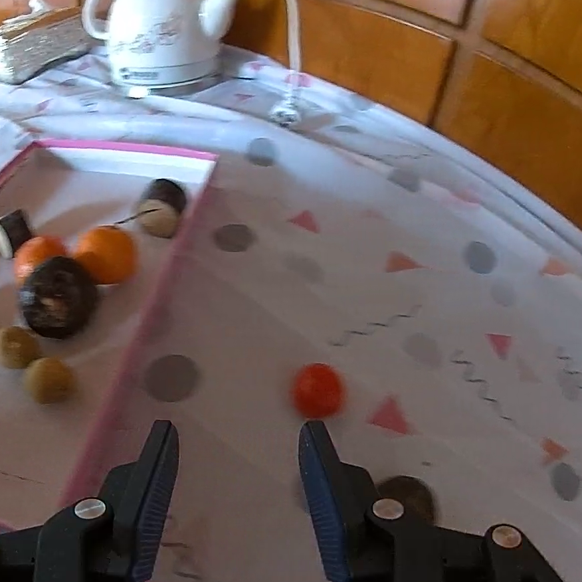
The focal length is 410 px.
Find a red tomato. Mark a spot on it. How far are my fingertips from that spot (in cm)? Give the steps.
Where the fingertips would meet: pixel (240, 435), depth ~ 12.9 cm
Red tomato: pixel (318, 393), depth ~ 20.9 cm
Ahead = object depth - fingertip depth = 20.9 - 12.9 = 8.0 cm
Right of the fingertips ~ 4.1 cm
Down from the fingertips ~ 0.1 cm
Distance = sqrt(ahead**2 + right**2 + down**2) = sqrt(8.0**2 + 4.1**2 + 0.1**2) = 9.0 cm
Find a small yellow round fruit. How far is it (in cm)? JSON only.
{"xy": [48, 379], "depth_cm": 19.4}
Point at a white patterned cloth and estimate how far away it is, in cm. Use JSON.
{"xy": [506, 367], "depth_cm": 25.2}
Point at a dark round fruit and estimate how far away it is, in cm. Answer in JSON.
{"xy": [60, 294], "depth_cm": 21.1}
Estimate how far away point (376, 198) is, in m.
0.332
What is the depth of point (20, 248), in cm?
23.3
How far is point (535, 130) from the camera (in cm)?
31.2
